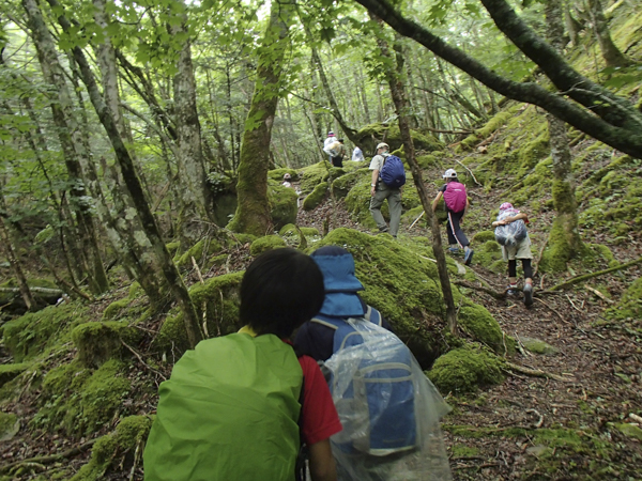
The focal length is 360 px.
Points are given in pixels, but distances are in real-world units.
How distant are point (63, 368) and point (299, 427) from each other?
4.27 metres

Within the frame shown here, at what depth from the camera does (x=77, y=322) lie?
6.73 metres

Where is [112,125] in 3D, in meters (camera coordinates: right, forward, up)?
(-1.98, 3.43, 1.10)

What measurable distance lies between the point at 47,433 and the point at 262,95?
4460 millimetres

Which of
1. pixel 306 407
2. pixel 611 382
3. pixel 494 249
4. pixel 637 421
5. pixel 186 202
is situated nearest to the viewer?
pixel 306 407

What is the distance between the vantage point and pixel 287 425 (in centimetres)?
136

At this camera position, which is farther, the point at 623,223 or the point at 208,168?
the point at 208,168

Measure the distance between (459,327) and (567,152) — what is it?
15.4 feet

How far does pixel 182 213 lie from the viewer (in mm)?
7406

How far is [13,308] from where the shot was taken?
9938 millimetres

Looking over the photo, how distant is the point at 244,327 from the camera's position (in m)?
1.69

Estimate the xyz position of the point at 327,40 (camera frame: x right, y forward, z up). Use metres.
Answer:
(0.06, 3.25, 1.81)

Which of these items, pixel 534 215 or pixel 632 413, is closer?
pixel 632 413

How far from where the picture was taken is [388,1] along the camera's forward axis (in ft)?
8.89

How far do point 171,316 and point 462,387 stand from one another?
3.56 metres

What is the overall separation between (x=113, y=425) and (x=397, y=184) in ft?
22.6

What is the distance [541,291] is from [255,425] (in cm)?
715

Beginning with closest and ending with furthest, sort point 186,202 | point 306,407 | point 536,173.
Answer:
point 306,407 < point 186,202 < point 536,173

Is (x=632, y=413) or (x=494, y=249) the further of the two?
(x=494, y=249)

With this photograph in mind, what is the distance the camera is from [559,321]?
5.99 m

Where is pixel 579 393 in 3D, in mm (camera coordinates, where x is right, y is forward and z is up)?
(2866, 4000, -1703)

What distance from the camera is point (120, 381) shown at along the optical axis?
3961 millimetres

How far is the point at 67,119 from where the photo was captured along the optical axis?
611 cm
